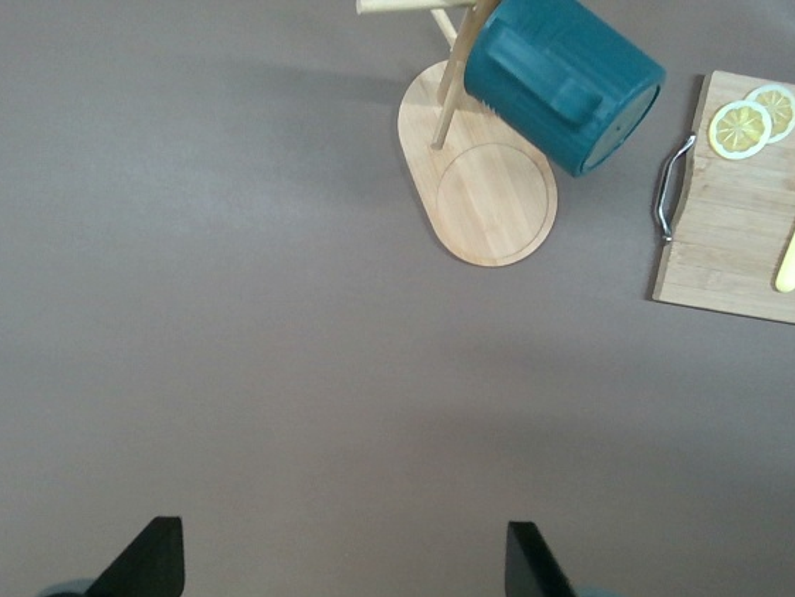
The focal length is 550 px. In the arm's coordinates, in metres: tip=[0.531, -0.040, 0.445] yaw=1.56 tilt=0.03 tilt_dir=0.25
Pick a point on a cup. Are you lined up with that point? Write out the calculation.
Cup: at (565, 78)
Going straight down, the gripper lands at: (368, 354)
Gap right in the image ≈ 0.118 m
Gap up in the image ≈ 0.190 m
Image right, in the arm's axes = (cos(yaw), sin(yaw)) = (cos(1.56), sin(1.56)) = (0.011, 1.000)
Image up, in the arm's axes = (-sin(yaw), cos(yaw)) = (-1.000, 0.011)
Move = gap right × image right + gap up × image up = 0.118 × (0.011, 1.000) + 0.190 × (-1.000, 0.011) = (-0.189, 0.120) m
New position = tip + move = (0.531, -0.040) + (-0.189, 0.120) = (0.342, 0.080) m
Distance to move = √((-0.189)² + 0.120²) = 0.224 m
Lined up (within 0.02 m)? 0.224 ≥ 0.02, so no
